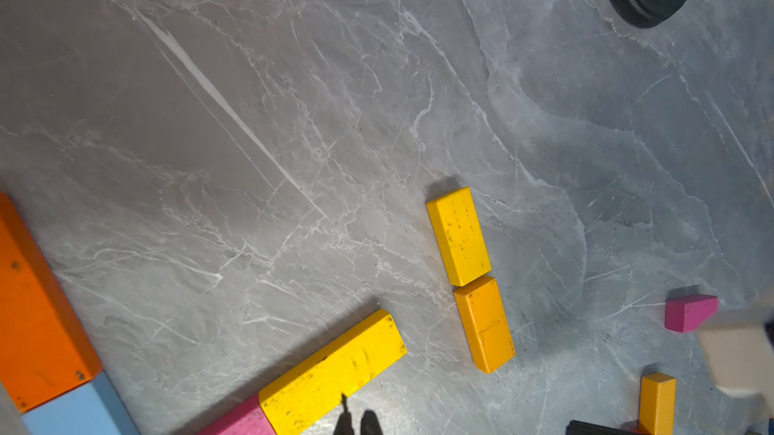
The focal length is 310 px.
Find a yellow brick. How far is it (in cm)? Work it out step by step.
Position in the image: (333, 374)
Edges: (268, 421), (396, 326)
Size in pixels = √((396 − 268)² + (421 − 326)²) = 159 px
Actual size ≈ 9.1 cm
Depth = focal length × actual size / size in pixels = 310 × 9.1 / 159 = 17.7 cm
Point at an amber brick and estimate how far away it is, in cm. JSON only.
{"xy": [486, 323], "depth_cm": 22.6}
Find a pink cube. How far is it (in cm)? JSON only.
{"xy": [689, 312], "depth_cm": 31.6}
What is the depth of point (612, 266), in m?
0.292
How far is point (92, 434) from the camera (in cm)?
14.8
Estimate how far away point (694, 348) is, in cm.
34.7
